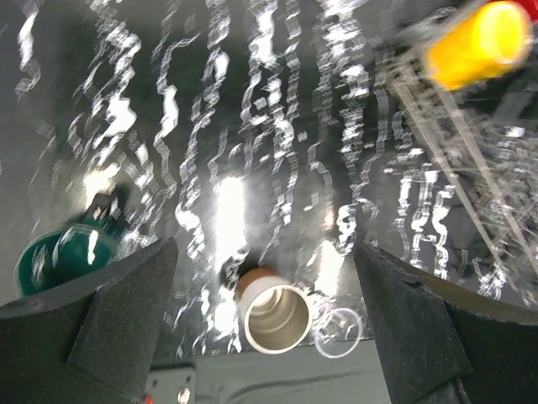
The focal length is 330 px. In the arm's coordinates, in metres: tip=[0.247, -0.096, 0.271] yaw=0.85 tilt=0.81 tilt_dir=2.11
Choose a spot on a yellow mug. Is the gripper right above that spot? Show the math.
Yellow mug: pixel (488, 44)
Going straight down, the gripper lands at: (201, 199)
Gap right in the picture ≈ 0.327 m
Gap up in the picture ≈ 0.188 m
Picture right, in the arm's axes = (cos(yaw), sin(yaw)) = (cos(0.85), sin(0.85)) = (0.660, 0.751)
Picture up, in the arm's axes = (-sin(yaw), cos(yaw)) = (-0.751, 0.660)
Move = gap right × picture right + gap up × picture up = 0.327 × (0.660, 0.751) + 0.188 × (-0.751, 0.660) = (0.075, 0.370) m
Target = tip + move = (0.247, -0.096) + (0.075, 0.370) = (0.322, 0.274) m
Length of the move = √(0.075² + 0.370²) = 0.378 m
Lined up (within 0.02 m)? 0.378 ≥ 0.02, so no
